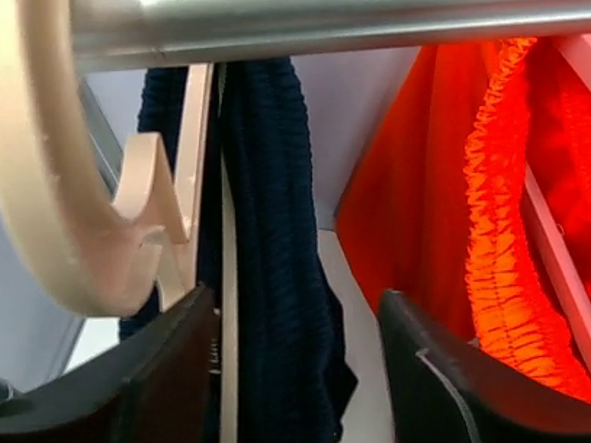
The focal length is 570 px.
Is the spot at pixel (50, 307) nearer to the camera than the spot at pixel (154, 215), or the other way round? spot at pixel (154, 215)
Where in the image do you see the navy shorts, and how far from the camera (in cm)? (276, 315), 16.6 cm
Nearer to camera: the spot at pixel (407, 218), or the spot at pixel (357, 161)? spot at pixel (407, 218)
